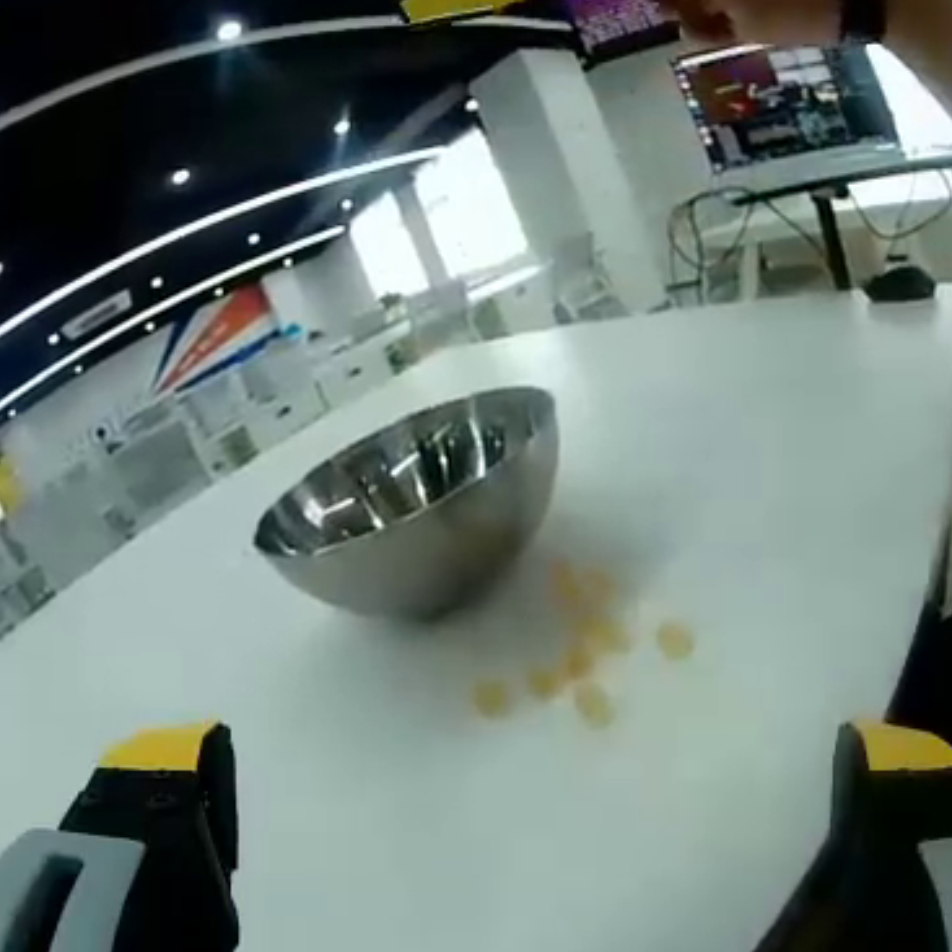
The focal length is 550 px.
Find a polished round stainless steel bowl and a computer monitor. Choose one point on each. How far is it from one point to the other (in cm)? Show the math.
Polished round stainless steel bowl: at (400, 525), depth ≈ 23.8 cm
Computer monitor: at (763, 107), depth ≈ 70.3 cm
Gap across the image ≈ 75.9 cm
Depth gap = 70.3 - 23.8 = 46.5 cm
Straight-line distance = √(gap across the image² + depth gap²) = √(75.9² + 46.5²) = 89.0 cm
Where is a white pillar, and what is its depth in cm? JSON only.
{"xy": [540, 110], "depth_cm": 369.2}
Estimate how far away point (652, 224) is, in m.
4.525
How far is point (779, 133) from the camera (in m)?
0.715
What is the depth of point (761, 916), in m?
0.112
